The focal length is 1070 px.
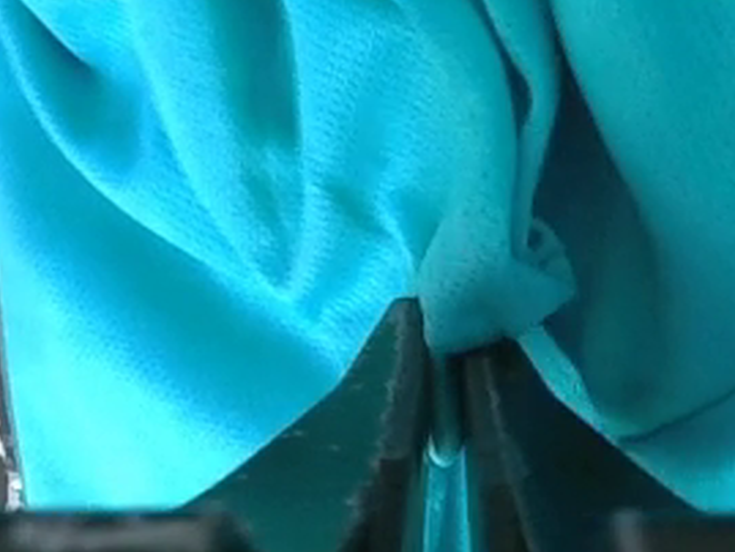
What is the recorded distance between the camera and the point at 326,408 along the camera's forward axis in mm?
108

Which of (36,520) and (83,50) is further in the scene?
(83,50)

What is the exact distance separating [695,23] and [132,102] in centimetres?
9.4

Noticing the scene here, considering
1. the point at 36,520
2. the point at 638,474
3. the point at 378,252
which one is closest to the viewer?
the point at 36,520

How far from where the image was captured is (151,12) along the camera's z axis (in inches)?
6.09

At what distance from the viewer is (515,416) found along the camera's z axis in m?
0.105

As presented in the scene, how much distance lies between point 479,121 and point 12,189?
0.320 feet

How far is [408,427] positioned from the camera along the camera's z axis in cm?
10.5

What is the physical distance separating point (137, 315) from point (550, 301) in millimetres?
80

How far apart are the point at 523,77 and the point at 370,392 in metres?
0.046

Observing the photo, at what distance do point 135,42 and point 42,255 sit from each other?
0.048 meters

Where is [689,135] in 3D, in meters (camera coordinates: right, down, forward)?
(0.037, -0.016, 0.121)

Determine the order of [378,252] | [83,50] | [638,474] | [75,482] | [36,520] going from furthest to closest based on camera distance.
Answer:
[75,482], [83,50], [378,252], [638,474], [36,520]

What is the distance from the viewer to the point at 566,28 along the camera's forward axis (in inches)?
4.89

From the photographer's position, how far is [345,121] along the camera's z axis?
5.68 inches

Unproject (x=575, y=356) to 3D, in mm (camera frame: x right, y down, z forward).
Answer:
(28, 11, 143)

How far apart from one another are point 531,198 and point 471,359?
21 mm

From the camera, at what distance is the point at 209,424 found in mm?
182

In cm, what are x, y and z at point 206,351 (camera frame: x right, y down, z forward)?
(-2.6, 1.2, 18.1)

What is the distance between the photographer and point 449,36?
5.18 inches

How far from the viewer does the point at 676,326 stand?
5.18 inches

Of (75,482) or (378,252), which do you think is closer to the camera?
(378,252)

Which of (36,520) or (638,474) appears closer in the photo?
(36,520)
